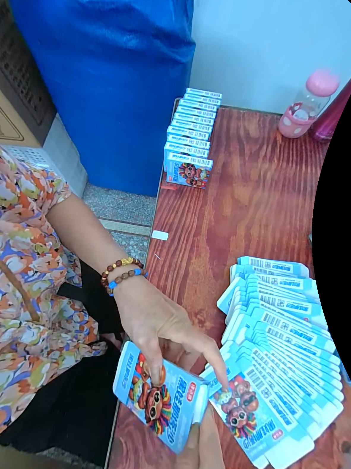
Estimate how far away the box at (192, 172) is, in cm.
40.4
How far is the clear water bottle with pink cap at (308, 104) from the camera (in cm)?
45.4
